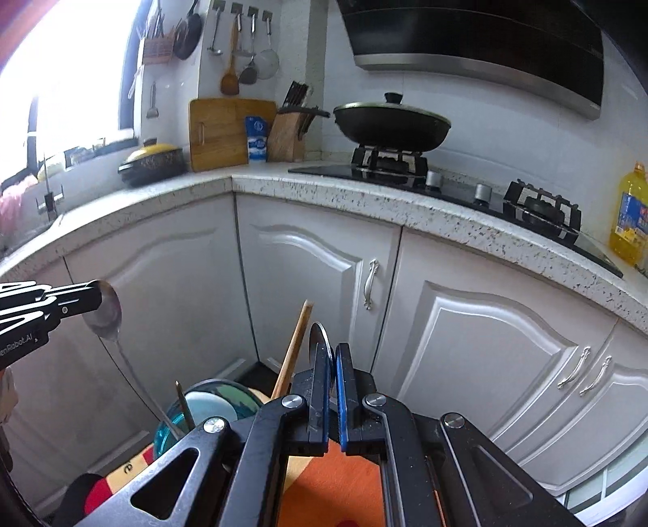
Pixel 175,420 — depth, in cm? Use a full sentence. In camera coordinates, pixel 175,420 has a depth of 18.3 cm.
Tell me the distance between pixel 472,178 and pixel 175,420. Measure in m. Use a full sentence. A string stretched from pixel 472,178 to pixel 175,420 would measure 0.989 m.
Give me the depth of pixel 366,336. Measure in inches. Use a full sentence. The z-distance from the camera to pixel 366,336 is 21.6 in.
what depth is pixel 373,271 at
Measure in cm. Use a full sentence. The z-distance from the camera to pixel 373,271 is 45.2 cm.
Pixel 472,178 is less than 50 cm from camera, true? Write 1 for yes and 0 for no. 0
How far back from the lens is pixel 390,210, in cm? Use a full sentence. Relative to the camera, pixel 390,210 sits at a depth of 36.7 cm.
